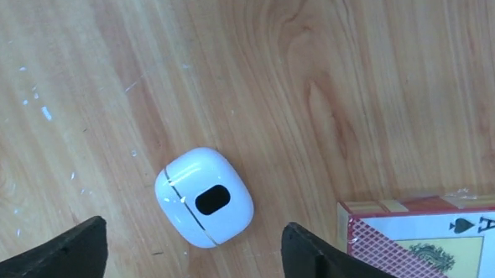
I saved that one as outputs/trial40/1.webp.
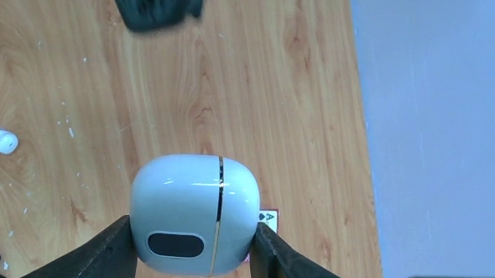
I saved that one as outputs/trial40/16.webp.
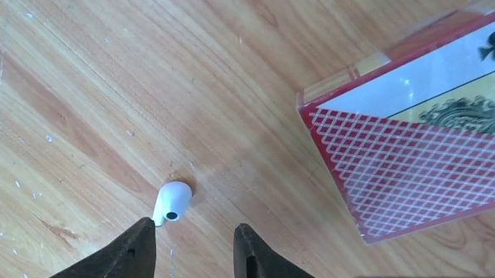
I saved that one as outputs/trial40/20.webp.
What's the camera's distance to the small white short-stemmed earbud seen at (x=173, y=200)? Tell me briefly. Close to 6.5 inches.
